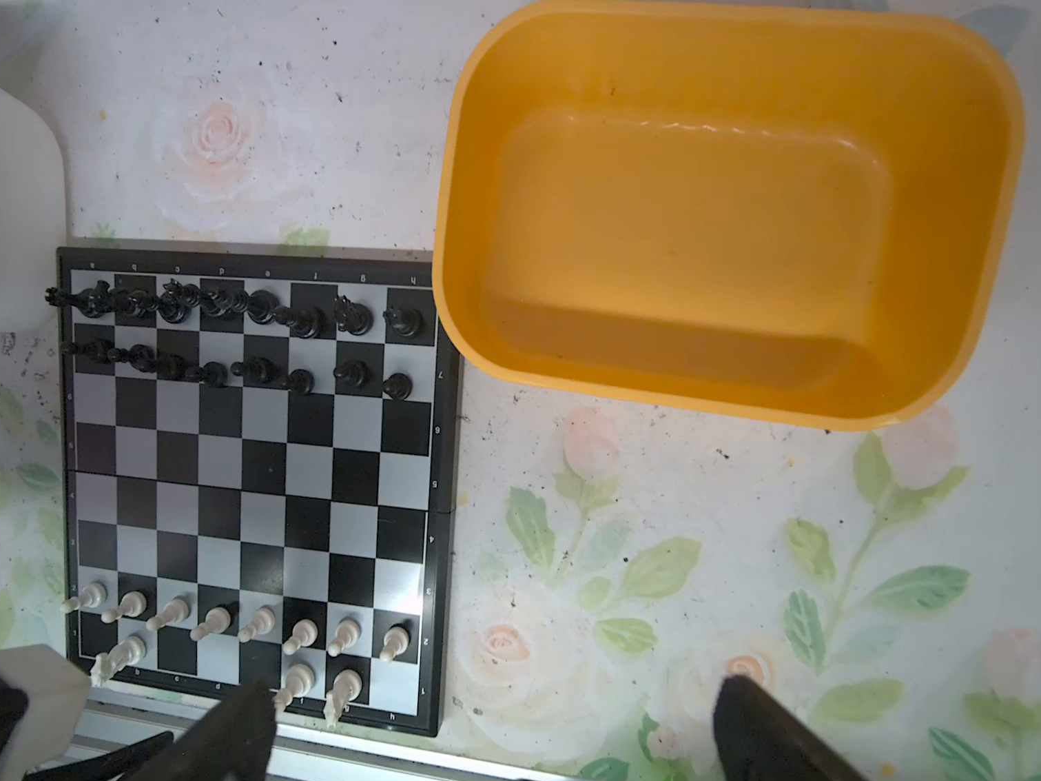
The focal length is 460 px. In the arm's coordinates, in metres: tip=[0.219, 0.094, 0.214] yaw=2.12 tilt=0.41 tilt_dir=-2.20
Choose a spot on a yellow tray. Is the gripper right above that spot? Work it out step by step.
Yellow tray: at (705, 236)
Spot straight below the gripper: (542, 489)
Error right in the picture ≈ 0.093 m
Error up in the picture ≈ 0.142 m
Picture right, in the arm's axes = (cos(yaw), sin(yaw)) = (cos(2.12), sin(2.12)) = (-0.522, 0.853)
Picture up, in the arm's axes = (-sin(yaw), cos(yaw)) = (-0.853, -0.522)
Move = error right × picture right + error up × picture up = 0.093 × (-0.522, 0.853) + 0.142 × (-0.853, -0.522) = (-0.170, 0.005) m
New position = tip + move = (0.219, 0.094) + (-0.170, 0.005) = (0.049, 0.099) m
Length of the move = √((-0.170)² + 0.005²) = 0.170 m
Lined up (within 0.02 m)? 0.170 ≥ 0.02, so no
